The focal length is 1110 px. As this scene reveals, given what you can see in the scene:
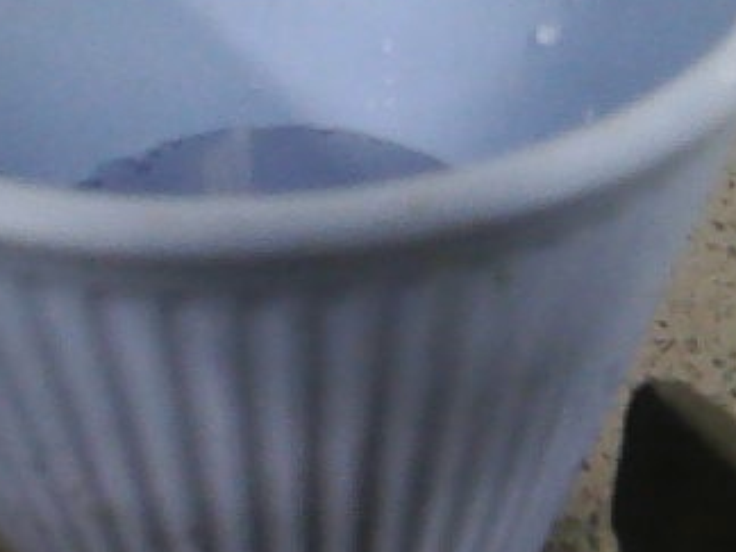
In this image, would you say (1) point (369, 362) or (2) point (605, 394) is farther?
(2) point (605, 394)

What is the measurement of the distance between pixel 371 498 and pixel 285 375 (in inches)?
0.67

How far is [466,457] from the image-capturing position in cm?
7.9

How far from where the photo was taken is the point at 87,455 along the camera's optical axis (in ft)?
0.245

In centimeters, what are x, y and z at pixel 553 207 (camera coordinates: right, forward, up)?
(1.0, 6.1, 0.4)

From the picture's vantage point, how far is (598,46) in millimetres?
104

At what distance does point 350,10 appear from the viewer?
0.433 ft

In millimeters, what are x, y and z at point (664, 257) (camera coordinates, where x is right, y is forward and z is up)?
(22, 85, 1)

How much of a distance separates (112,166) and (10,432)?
0.218 ft

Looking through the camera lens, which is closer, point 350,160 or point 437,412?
point 437,412

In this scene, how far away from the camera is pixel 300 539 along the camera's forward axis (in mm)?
82

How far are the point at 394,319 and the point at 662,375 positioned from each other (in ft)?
0.443

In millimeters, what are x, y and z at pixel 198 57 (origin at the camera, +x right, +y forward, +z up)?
(-21, 137, 27)

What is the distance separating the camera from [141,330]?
0.203 feet

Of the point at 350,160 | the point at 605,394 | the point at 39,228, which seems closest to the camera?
the point at 39,228

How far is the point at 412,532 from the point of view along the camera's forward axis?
0.281 feet

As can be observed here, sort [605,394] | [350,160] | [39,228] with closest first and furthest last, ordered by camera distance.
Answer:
1. [39,228]
2. [605,394]
3. [350,160]

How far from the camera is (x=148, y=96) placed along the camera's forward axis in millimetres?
137

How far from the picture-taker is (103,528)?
8.4 cm

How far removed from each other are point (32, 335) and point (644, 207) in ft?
0.120

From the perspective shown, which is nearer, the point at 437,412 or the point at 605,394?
the point at 437,412

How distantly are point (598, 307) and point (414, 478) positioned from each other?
0.017 m

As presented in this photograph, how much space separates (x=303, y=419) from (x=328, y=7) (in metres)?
0.076
